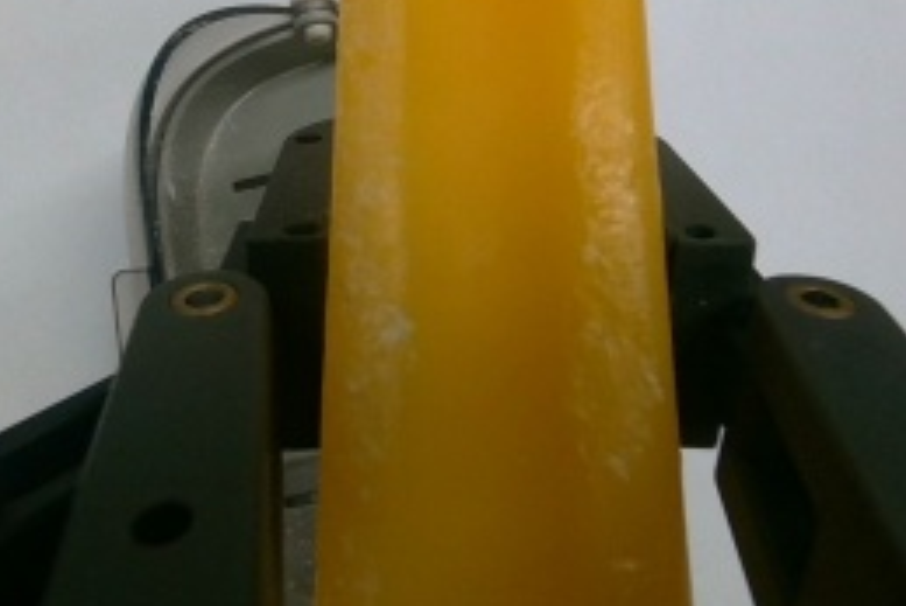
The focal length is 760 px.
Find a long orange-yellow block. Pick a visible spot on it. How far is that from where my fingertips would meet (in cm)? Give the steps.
Where the fingertips would meet: at (487, 213), depth ≈ 11.2 cm
Long orange-yellow block: at (498, 418), depth ≈ 7.0 cm
Ahead = object depth - fingertip depth = 7.0 - 11.2 = -4.2 cm
Right of the fingertips ≈ -0.3 cm
Down from the fingertips ≈ 1.8 cm
Straight-line distance = √(ahead² + right² + down²) = √((-4.2)² + (-0.3)² + 1.8²) = 4.6 cm
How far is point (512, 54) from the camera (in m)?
0.078
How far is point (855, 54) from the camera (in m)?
0.243
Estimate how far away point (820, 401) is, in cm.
6.2
